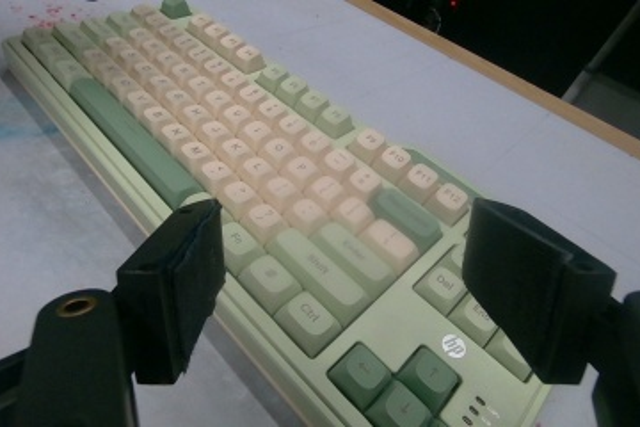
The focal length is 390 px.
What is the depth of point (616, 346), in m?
0.06
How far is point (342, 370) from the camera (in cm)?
14.3
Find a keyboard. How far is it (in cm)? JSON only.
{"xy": [191, 120], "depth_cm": 22.1}
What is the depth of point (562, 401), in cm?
17.9
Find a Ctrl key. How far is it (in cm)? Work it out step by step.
Position in the image: (308, 322)
Edges: (288, 304), (327, 343)
Size in pixels = √((327 − 288)² + (343 − 304)²) = 55 px
Actual size ≈ 2.1 cm
Depth = focal length × actual size ÷ size in pixels = 390 × 2.1 ÷ 55 = 14.9 cm
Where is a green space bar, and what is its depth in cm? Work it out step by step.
Position in the image: (160, 171)
Edges: (122, 151), (145, 129)
Size in pixels = √((145 − 122)² + (151 − 129)²) = 32 px
Actual size ≈ 1.7 cm
Depth = focal length × actual size ÷ size in pixels = 390 × 1.7 ÷ 32 = 20.7 cm
